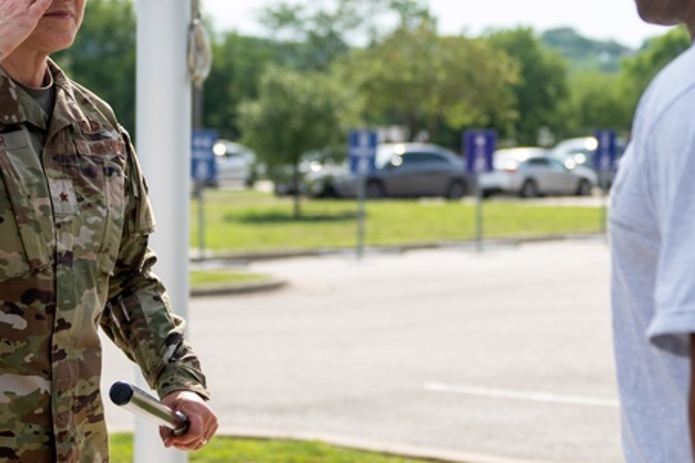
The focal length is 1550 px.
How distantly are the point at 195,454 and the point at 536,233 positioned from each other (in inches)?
818

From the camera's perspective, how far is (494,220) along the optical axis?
32540 mm

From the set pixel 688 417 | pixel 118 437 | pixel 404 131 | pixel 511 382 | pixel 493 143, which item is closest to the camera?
pixel 688 417

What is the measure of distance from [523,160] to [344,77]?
807 inches

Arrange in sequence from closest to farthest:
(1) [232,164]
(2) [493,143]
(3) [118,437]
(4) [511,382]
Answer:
(3) [118,437]
(4) [511,382]
(2) [493,143]
(1) [232,164]

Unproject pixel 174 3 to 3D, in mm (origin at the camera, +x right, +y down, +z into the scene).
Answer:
(-611, -802, 5450)

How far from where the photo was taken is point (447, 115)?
6967cm

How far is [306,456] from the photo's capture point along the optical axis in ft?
27.2

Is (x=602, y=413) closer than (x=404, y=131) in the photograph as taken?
Yes

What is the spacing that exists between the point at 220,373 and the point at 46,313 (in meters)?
9.00

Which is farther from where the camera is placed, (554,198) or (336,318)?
(554,198)

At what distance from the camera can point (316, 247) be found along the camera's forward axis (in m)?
24.9

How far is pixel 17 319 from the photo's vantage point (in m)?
2.67

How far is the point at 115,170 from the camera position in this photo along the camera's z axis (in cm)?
293

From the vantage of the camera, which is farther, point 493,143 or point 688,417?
point 493,143

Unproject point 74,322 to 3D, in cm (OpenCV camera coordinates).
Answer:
(-49, 16, 275)

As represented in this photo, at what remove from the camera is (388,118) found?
75.2 meters

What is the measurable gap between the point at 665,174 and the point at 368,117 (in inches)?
2735

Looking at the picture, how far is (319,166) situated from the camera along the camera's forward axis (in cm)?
3703

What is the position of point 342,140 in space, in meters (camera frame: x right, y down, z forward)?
(-0.11, -2.08, 35.31)

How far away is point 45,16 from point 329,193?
36.8 m

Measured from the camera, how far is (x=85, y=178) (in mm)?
2835

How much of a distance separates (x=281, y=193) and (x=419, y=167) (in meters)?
3.94
